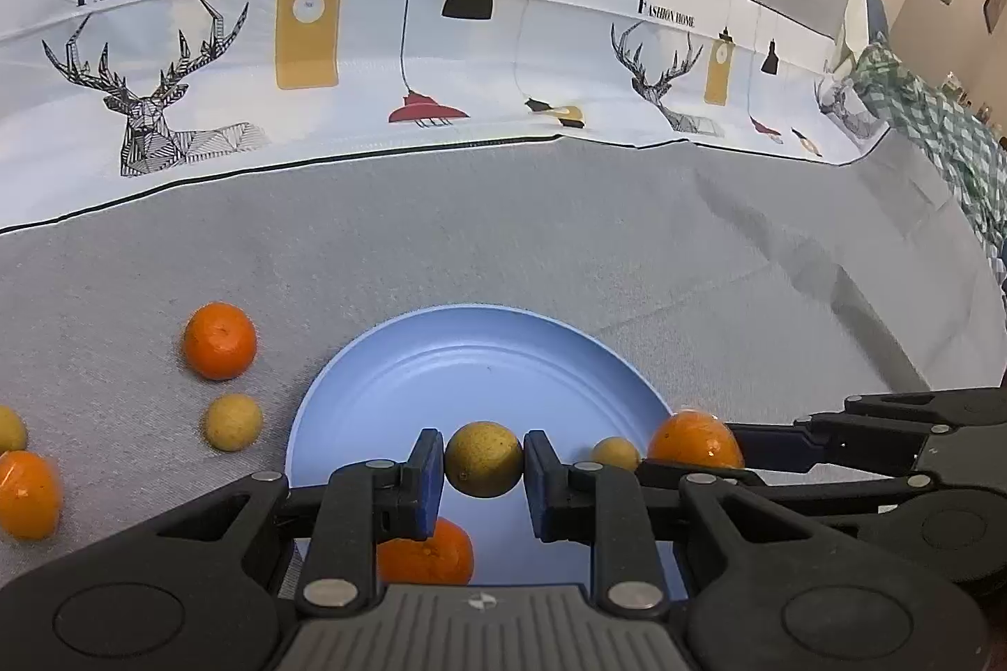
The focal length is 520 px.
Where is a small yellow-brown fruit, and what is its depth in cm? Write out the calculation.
Position in the image: (485, 459)
Endpoints: (484, 421), (484, 498)
Apparent size = 498 - 421 = 77 px
Real size ≈ 2.2 cm
Distance from the camera = focal length · real size / apparent size = 520 · 2.2 / 77 = 14.9 cm
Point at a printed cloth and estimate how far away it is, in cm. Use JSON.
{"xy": [360, 46], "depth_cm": 45.7}
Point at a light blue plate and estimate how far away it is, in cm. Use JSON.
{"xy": [487, 366], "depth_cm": 29.0}
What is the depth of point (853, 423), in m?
0.159
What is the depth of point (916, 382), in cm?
38.6
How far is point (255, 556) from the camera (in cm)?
7.0
